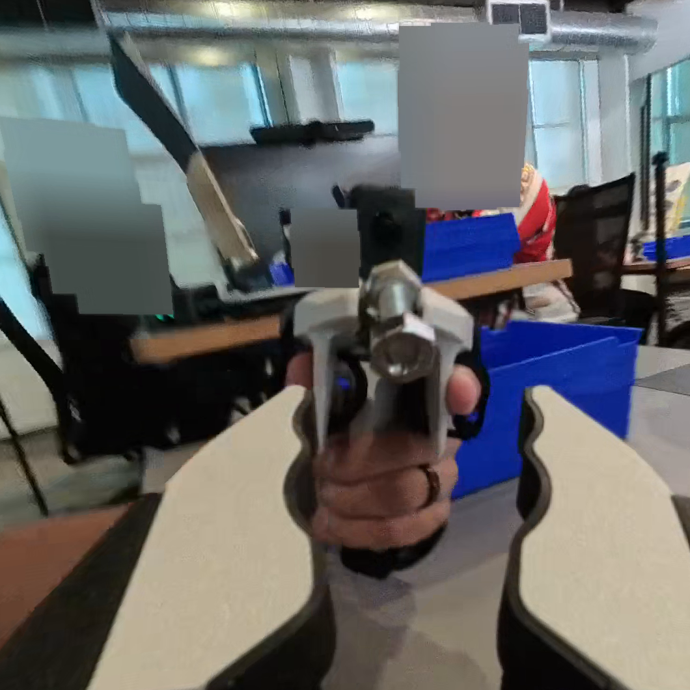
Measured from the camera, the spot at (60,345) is 2.0 metres away.
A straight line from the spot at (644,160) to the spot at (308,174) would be 3.2 metres long.
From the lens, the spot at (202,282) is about 4.9 metres away.
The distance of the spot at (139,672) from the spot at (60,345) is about 2.1 metres.
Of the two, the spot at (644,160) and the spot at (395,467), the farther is the spot at (644,160).
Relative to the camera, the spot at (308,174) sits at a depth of 4.1 metres.
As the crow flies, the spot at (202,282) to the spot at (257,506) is 4.9 metres.
